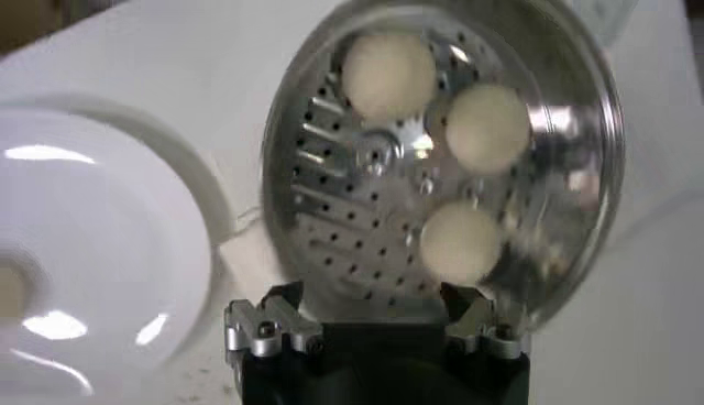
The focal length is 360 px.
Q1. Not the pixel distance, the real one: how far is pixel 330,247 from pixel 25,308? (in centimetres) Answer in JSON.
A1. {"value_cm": 37.0}

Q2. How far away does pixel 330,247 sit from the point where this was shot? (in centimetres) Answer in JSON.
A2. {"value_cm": 33.3}

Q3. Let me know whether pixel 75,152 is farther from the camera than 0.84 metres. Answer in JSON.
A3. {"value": false}

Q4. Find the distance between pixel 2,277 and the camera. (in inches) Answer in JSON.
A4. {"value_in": 15.6}

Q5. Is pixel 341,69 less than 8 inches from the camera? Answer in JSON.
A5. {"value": false}

